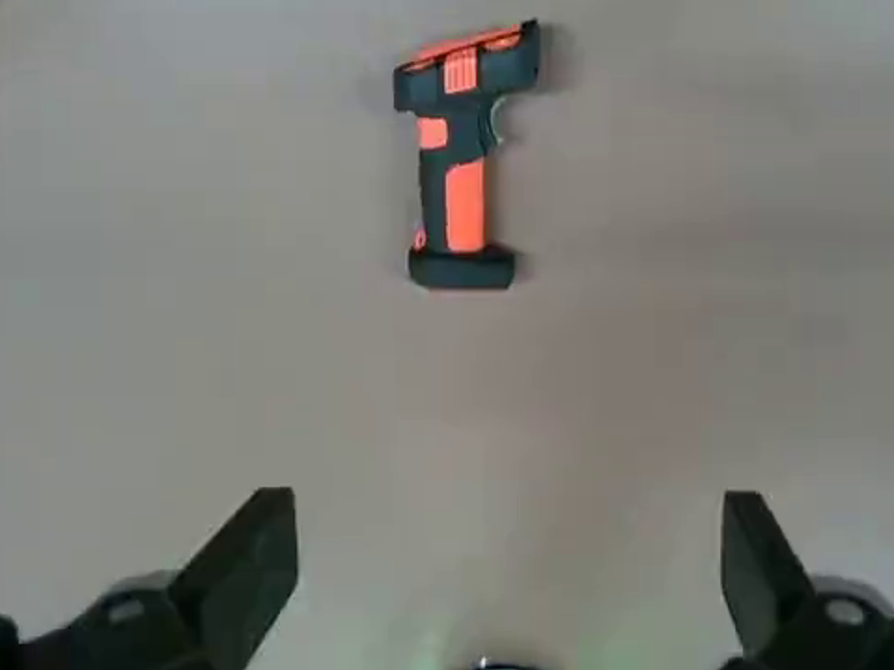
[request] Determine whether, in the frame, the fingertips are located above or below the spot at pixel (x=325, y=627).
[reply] Above.
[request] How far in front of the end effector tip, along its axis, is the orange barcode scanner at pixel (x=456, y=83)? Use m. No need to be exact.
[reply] 0.34 meters.
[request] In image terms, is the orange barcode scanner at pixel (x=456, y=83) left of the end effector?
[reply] Yes.
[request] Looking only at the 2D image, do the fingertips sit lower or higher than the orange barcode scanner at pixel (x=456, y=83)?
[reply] Lower.
